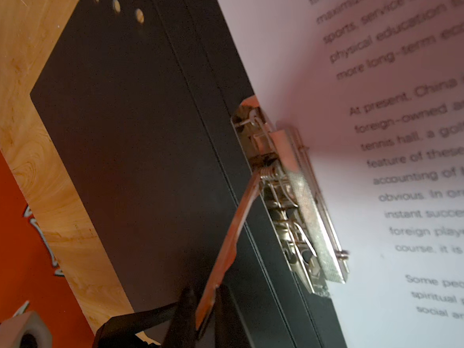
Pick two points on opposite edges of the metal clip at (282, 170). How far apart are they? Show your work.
Actual size ≈ 9.1 cm
Opposite edges: (253, 98), (327, 281)
Apparent size = √((327 - 253)² + (281 - 98)²) = 197 px
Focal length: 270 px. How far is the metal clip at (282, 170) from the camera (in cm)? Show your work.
Distance from the camera = focal length · actual size / apparent size = 270 · 9.1 / 197 = 12.5 cm
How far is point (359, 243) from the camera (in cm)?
11.3
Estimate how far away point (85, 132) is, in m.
0.24
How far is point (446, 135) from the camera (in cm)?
8.3
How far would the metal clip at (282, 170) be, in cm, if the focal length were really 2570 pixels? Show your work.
Distance from the camera = focal length · actual size / apparent size = 2570 · 9.1 / 197 = 118.7 cm
